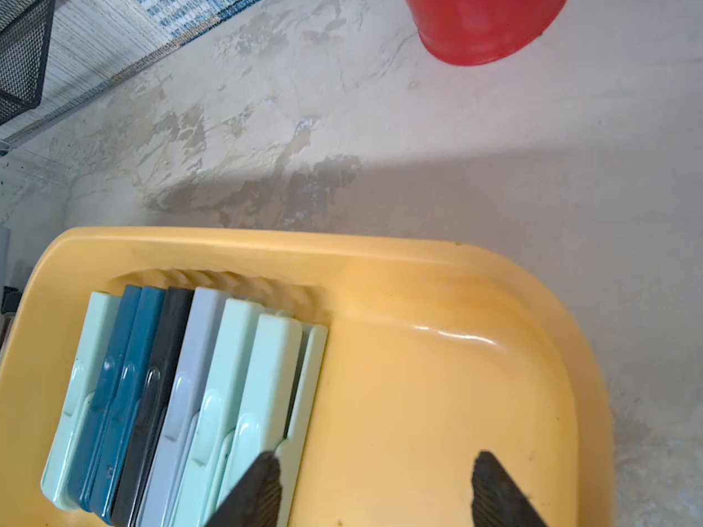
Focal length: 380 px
Measured along the approach axis, the fingertips are short of the box at column 425, row 399 by 79 mm.
The side of the gripper that the box at column 425, row 399 is on is the right.
